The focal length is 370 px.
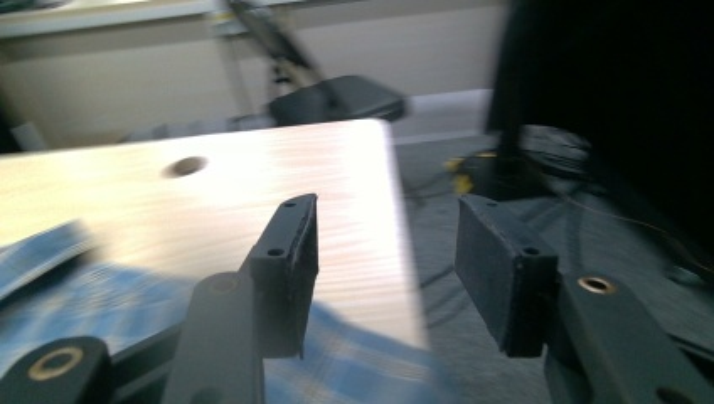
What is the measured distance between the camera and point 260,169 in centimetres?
43.0

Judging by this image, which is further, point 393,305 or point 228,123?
point 228,123

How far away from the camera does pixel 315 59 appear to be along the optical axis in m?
1.520

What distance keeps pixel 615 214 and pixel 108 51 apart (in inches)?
78.98

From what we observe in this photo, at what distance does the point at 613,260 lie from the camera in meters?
1.125

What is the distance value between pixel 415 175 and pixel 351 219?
51.52 inches

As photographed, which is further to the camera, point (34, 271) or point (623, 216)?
point (623, 216)

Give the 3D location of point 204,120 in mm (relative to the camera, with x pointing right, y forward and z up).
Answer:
(-681, 1639, 365)

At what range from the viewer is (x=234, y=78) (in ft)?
5.016

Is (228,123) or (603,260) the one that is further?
(228,123)

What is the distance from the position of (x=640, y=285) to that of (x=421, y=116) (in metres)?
1.050

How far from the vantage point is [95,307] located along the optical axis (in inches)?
11.11

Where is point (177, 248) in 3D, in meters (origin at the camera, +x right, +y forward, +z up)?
(-0.162, 0.331, -0.043)

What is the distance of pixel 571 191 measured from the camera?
1407 mm

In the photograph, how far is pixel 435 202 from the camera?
1451 mm

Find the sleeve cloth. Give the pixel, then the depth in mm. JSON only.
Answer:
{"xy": [354, 354], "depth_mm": 231}

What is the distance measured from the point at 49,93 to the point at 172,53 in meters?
0.586

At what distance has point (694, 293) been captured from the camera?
100.6 cm
